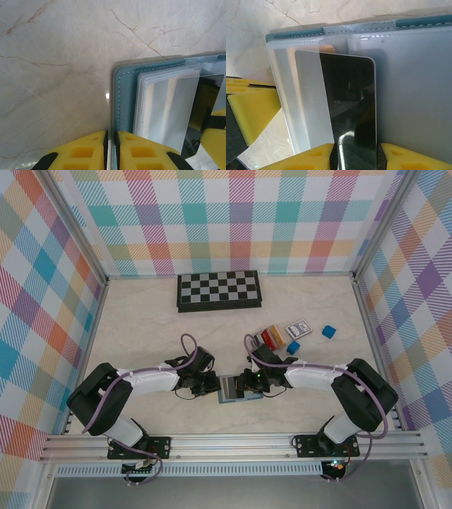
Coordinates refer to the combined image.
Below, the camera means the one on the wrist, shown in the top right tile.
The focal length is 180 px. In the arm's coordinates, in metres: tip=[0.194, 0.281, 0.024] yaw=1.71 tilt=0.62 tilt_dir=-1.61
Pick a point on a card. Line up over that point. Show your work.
Card: pixel (347, 92)
Spot straight below the gripper: (360, 148)
Error right in the image ~ -0.008 m
Error up in the image ~ 0.030 m
Image right, in the arm's axes = (cos(yaw), sin(yaw)) = (cos(1.71), sin(1.71)) = (-0.139, 0.990)
Image up, in the arm's axes = (-sin(yaw), cos(yaw)) = (-0.990, -0.139)
Move = error right * image right + error up * image up = -0.008 * (-0.139, 0.990) + 0.030 * (-0.990, -0.139) = (-0.029, -0.012) m
Target = tip + move = (0.194, 0.281) + (-0.029, -0.012) = (0.165, 0.269) m
Distance to move = sqrt((-0.029)**2 + (-0.012)**2) = 0.031 m
Lined up already (within 0.02 m)? 0.031 >= 0.02, so no
